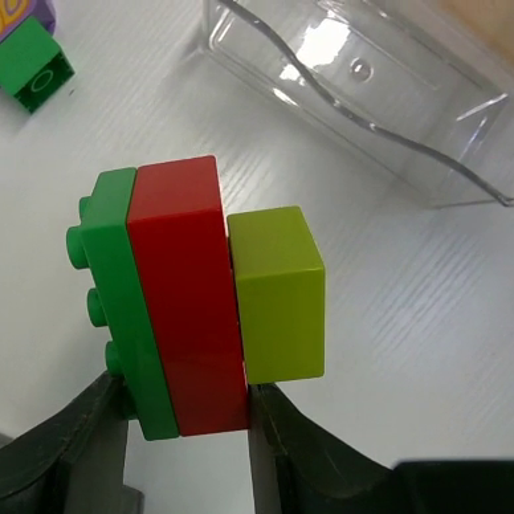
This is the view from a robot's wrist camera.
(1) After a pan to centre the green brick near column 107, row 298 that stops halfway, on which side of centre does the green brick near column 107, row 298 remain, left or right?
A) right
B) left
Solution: B
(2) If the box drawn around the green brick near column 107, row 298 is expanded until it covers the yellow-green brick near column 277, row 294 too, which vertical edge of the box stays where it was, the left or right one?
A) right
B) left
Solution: B
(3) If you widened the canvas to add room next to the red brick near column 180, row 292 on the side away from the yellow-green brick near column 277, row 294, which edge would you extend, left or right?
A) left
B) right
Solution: A
